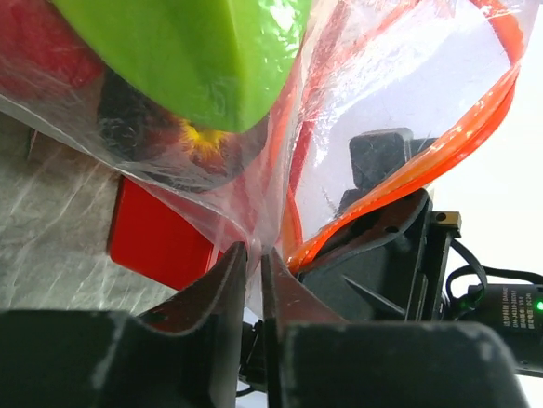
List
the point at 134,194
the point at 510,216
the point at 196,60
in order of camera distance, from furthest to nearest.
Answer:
the point at 510,216 > the point at 134,194 > the point at 196,60

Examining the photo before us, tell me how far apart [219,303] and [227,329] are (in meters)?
0.015

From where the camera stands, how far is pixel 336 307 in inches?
6.76

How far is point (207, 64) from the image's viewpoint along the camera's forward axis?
0.090 m

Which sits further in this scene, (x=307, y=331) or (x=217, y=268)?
(x=217, y=268)

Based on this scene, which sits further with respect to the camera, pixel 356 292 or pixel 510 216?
pixel 510 216

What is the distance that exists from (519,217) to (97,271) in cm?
78.8

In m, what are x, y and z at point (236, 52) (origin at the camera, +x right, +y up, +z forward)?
(-0.008, 0.036, 0.086)

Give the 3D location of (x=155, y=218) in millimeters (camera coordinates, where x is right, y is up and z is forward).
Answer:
(-73, -9, 227)

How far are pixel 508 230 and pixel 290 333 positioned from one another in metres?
0.845

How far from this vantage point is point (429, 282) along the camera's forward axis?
21.4cm

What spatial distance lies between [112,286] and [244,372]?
0.880ft

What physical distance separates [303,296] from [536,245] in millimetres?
822

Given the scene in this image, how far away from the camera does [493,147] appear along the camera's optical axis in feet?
2.447

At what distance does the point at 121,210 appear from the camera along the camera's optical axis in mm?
237

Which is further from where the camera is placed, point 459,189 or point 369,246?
point 459,189

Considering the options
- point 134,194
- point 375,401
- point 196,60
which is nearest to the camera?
point 375,401

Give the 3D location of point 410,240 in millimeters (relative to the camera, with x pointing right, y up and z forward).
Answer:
(81, -21, 212)

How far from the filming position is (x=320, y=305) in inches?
3.26

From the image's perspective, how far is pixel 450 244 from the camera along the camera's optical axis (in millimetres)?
225

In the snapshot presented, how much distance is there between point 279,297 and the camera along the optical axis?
89mm

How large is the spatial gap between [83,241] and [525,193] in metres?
0.809

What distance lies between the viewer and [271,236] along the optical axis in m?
0.141
